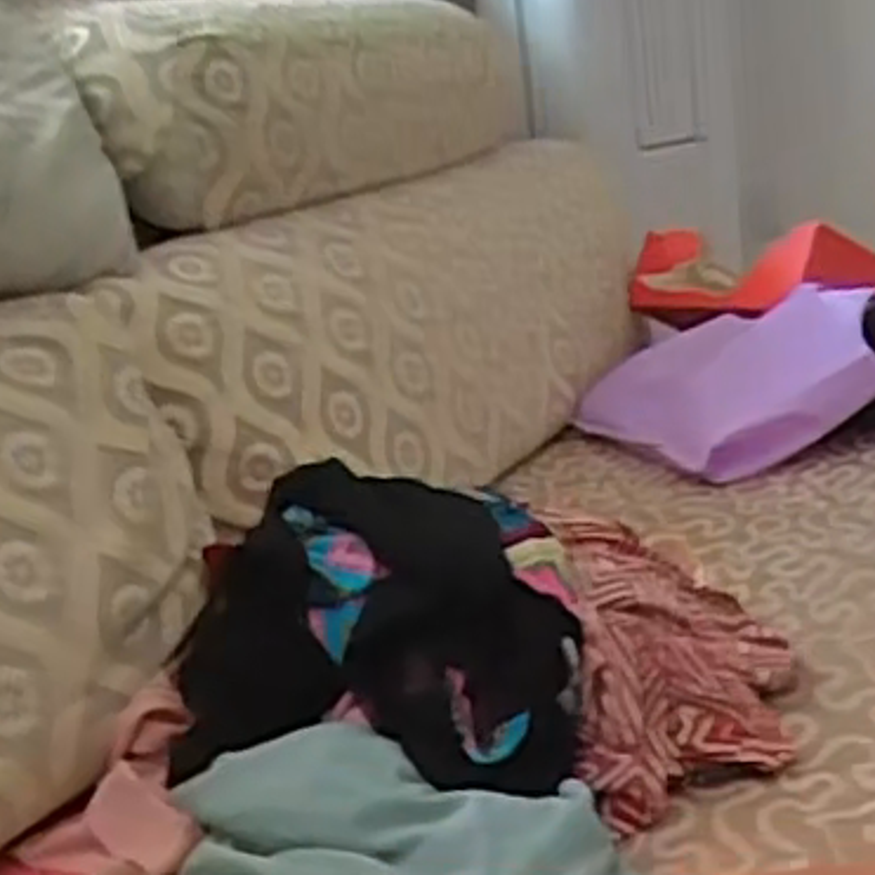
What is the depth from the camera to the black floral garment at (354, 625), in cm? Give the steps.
Opposite edges: (176, 648), (581, 646)
Actual span across the view ≈ 23.4 cm
Span in pixels = √((581 - 176)² + (648 - 646)²) = 405 px
Focal length ≈ 1350 px
Depth = focal length × actual span / span in pixels = 1350 × 23.4 / 405 = 78.0 cm
